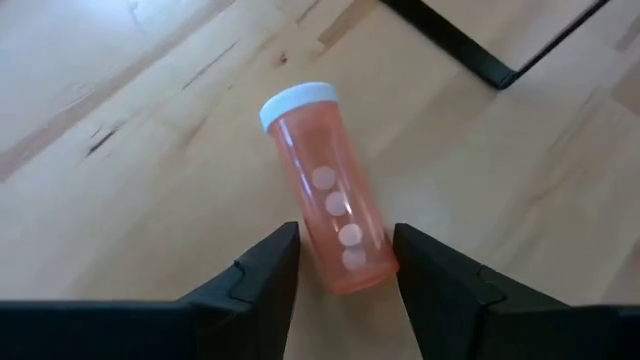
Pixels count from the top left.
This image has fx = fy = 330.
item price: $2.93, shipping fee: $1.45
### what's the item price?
the item price is $2.93.

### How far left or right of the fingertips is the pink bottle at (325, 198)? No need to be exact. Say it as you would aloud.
Left one centimetre

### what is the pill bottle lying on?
it's lying on a wooden surface.

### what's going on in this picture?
a see-through orange pill bottle with a white cap is lying on a light wooden surface between the black fingers of a gripper.

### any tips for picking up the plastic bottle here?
grip its sides gently, don't squeeze hard

